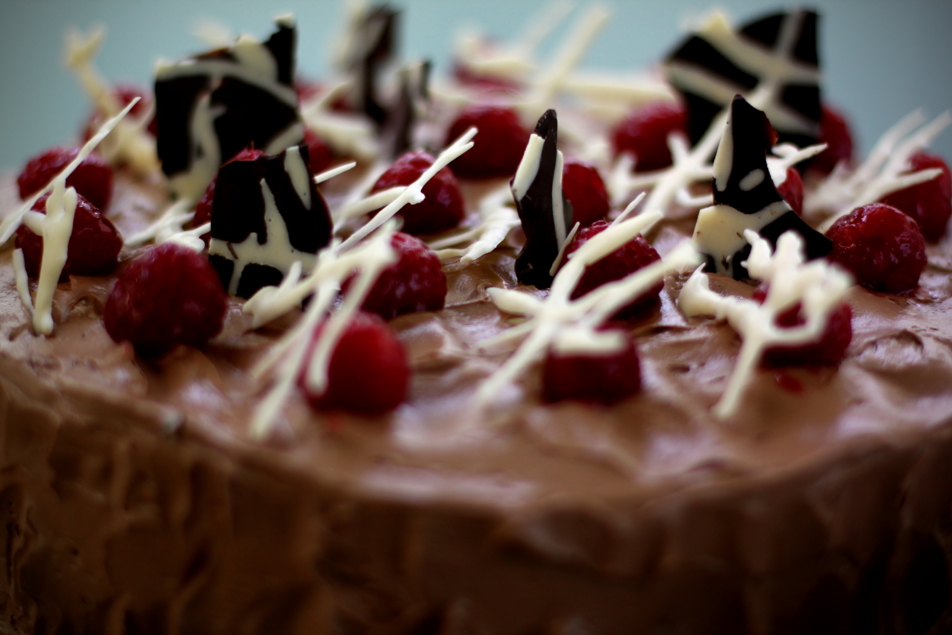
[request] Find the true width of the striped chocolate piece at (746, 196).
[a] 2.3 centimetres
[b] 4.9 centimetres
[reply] [a] 2.3 centimetres
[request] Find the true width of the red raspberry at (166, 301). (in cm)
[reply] 2.0 centimetres
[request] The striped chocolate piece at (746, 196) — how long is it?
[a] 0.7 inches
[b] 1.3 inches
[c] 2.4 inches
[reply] [b] 1.3 inches
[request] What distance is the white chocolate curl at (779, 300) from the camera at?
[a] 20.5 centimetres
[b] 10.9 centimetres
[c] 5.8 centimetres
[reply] [a] 20.5 centimetres
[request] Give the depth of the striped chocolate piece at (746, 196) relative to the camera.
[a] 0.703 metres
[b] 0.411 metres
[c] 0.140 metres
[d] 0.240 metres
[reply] [d] 0.240 metres
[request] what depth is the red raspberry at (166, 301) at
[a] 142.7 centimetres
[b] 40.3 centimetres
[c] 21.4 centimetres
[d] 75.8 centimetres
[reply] [c] 21.4 centimetres
